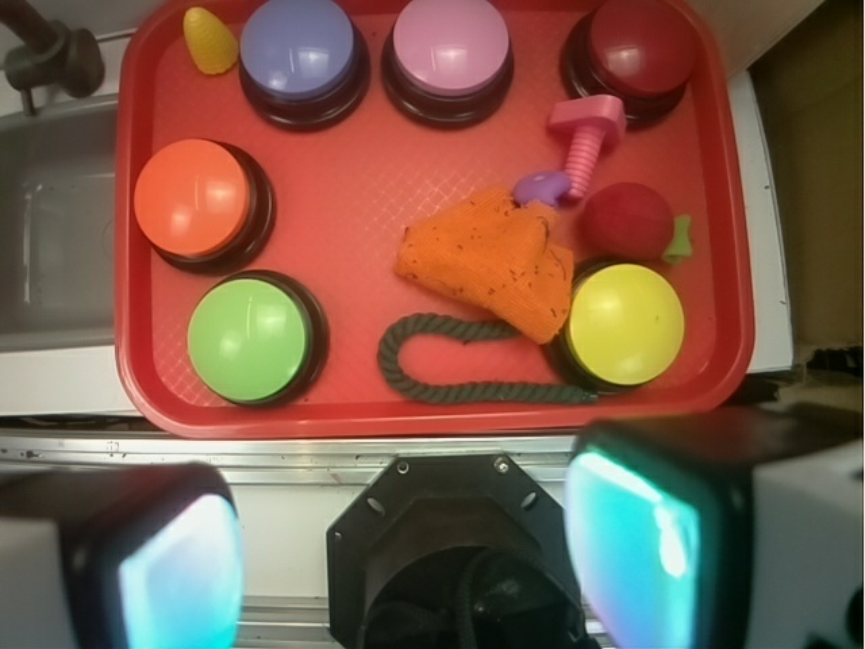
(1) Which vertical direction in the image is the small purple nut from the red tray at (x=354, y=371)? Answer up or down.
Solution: up
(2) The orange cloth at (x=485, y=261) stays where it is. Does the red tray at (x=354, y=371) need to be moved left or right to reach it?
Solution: right
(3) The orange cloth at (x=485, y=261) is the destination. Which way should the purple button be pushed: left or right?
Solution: right
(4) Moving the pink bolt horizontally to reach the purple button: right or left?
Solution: left
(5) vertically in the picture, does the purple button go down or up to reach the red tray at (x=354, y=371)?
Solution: down
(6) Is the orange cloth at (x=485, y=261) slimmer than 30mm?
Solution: no
